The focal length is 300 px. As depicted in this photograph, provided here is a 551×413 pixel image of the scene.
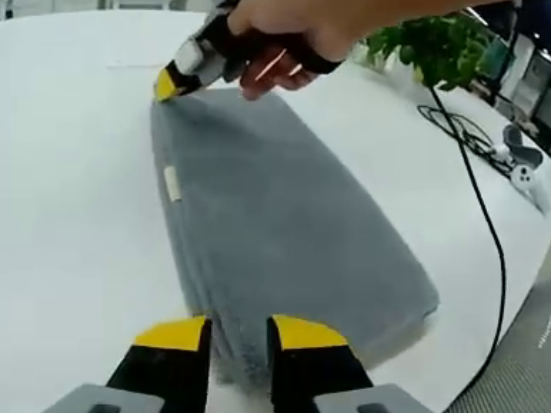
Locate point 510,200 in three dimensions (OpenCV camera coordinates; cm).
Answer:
(46.9, 0.0, 46.9)

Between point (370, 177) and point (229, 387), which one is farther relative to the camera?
point (370, 177)

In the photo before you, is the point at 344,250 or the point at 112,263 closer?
the point at 112,263

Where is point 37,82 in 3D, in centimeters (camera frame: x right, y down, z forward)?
(-35.4, -18.0, 32.1)

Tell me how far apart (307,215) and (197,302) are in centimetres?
11.9

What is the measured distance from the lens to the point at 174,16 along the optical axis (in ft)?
2.597

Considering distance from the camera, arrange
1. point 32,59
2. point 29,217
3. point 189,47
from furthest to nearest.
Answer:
point 32,59, point 189,47, point 29,217

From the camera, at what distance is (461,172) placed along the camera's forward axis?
480 mm

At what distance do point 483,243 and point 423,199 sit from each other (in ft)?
0.356

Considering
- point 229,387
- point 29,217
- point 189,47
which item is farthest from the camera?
point 189,47

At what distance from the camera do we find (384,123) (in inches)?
20.49

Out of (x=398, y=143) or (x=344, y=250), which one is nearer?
(x=344, y=250)

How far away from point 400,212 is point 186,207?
0.234m

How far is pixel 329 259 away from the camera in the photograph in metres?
0.230

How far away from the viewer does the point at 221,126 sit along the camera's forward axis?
0.327 meters

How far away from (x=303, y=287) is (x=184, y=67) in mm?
214

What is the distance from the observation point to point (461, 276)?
27.6cm

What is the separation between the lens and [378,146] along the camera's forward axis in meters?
0.440

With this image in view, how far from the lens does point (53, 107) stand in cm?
28.8

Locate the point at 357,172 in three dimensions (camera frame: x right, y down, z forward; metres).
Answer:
(0.101, -0.041, 0.363)

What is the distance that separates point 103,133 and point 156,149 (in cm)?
6.8

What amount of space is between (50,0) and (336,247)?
284.8 centimetres

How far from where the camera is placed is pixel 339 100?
540 millimetres
